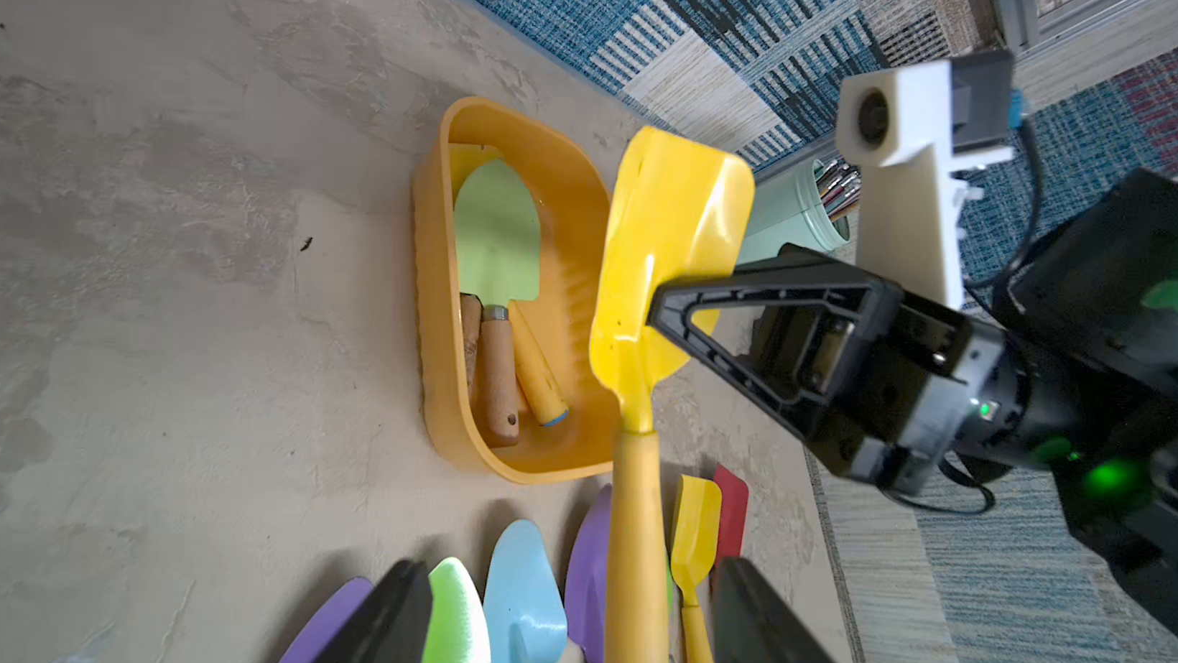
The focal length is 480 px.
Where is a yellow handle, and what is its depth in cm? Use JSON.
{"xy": [638, 615], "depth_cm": 16.8}
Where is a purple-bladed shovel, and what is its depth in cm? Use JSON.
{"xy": [586, 577], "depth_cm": 35.2}
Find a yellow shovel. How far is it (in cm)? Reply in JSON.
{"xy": [682, 197], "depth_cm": 17.1}
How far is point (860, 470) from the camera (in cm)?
17.3
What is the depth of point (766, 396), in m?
0.192
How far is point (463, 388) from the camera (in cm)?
25.9
